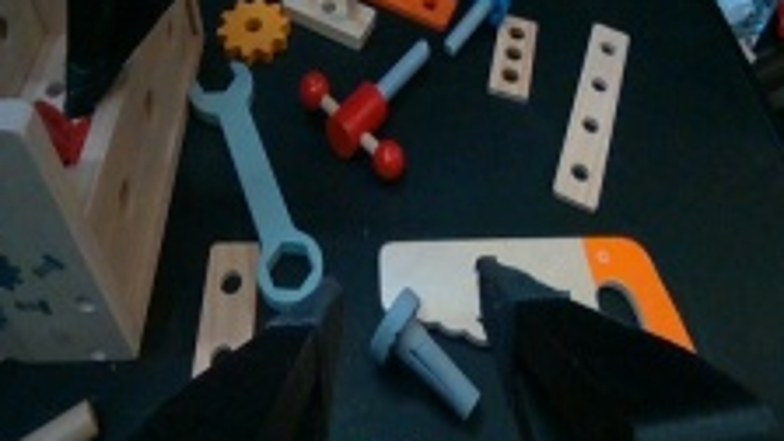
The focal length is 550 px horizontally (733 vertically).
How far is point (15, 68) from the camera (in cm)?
32.6
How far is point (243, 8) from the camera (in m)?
0.386
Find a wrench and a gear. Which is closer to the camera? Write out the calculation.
Wrench: pixel (229, 106), depth ≈ 34.3 cm
Gear: pixel (257, 29), depth ≈ 38.3 cm
Comparison: 34.3 < 38.3
Answer: wrench
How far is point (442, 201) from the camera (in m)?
0.322
